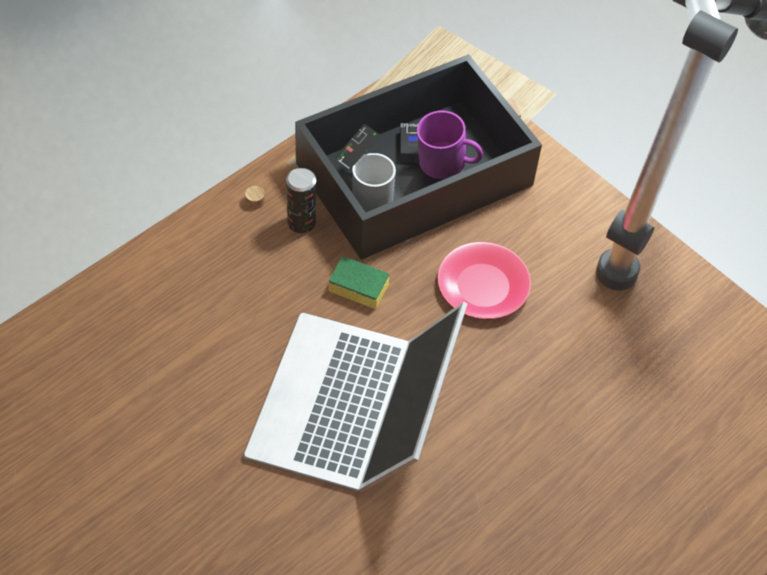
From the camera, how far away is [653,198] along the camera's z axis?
88.01 inches

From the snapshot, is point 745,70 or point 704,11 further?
point 745,70

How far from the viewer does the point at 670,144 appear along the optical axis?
2148 mm

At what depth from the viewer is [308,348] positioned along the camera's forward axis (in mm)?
2296

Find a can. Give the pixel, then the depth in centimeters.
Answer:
(301, 201), 236.5 centimeters

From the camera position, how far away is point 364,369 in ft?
7.466

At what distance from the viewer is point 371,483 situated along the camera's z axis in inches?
83.21

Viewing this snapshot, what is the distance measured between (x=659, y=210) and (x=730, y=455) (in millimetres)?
1194

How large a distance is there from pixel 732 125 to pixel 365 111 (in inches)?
53.98

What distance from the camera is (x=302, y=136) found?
2.443 metres

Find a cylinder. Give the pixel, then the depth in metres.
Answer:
(255, 197), 2.463 metres

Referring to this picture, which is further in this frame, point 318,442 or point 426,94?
point 426,94

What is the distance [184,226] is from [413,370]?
54.4cm

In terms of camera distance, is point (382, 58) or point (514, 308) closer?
point (514, 308)

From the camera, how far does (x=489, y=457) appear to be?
7.234ft

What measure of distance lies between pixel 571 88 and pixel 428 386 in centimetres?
164.8

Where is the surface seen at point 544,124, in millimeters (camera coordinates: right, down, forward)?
(422, -428, 3462)

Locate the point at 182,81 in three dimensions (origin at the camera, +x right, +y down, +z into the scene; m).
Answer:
(-0.533, -0.545, 3.492)

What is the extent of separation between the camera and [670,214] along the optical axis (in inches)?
130.31
